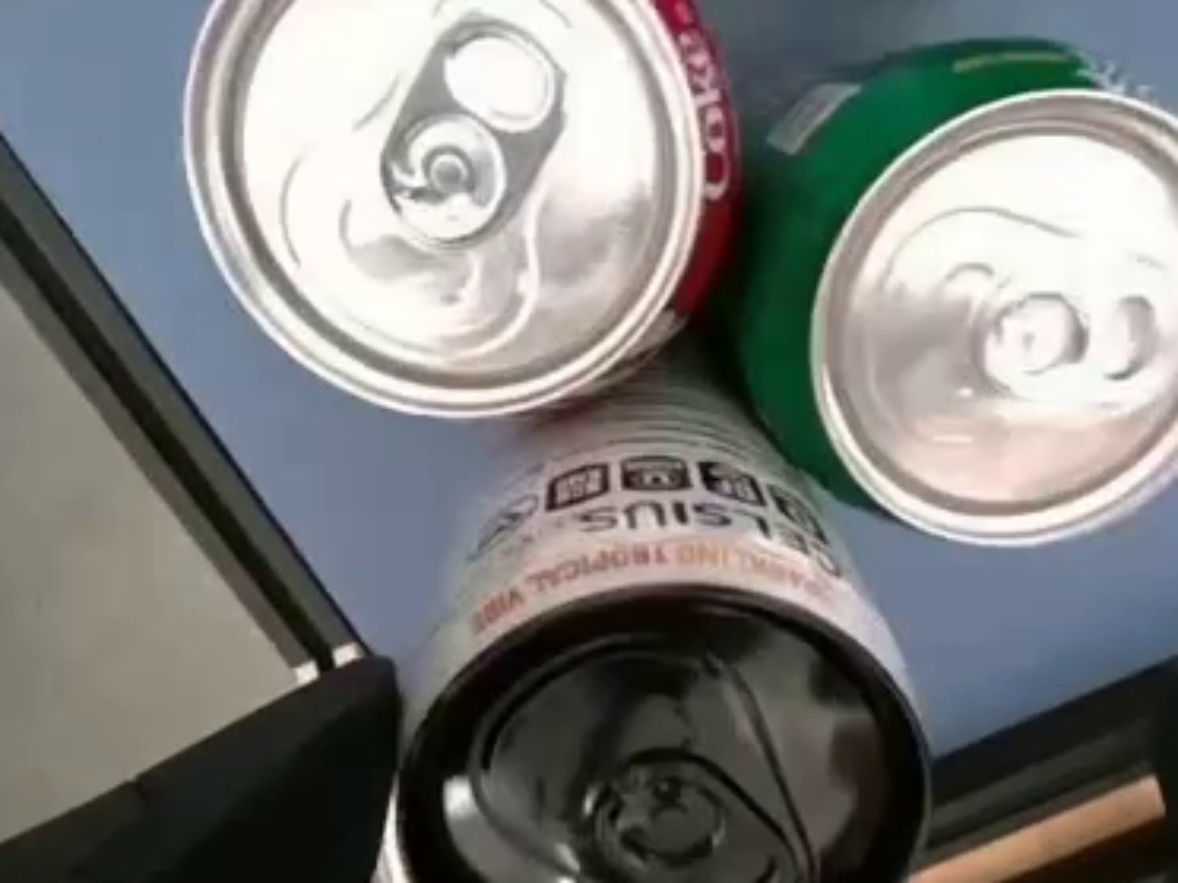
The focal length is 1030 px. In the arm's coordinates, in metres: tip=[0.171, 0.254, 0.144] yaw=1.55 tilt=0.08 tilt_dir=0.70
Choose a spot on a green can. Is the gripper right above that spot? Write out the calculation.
Green can: at (992, 302)
Where the gripper would land: (710, 373)
Gap right in the picture ≈ 0.021 m
Gap up in the picture ≈ 0.040 m
Picture right, in the arm's axes = (cos(yaw), sin(yaw)) = (cos(1.55), sin(1.55)) = (0.021, 1.000)
Picture up, in the arm's axes = (-sin(yaw), cos(yaw)) = (-1.000, 0.021)
Move = gap right × picture right + gap up × picture up = 0.021 × (0.021, 1.000) + 0.040 × (-1.000, 0.021) = (-0.040, 0.022) m
New position = tip + move = (0.171, 0.254) + (-0.040, 0.022) = (0.131, 0.276) m
Length of the move = √((-0.040)² + 0.022²) = 0.046 m
Lined up (within 0.02 m)? 0.046 ≥ 0.02, so no
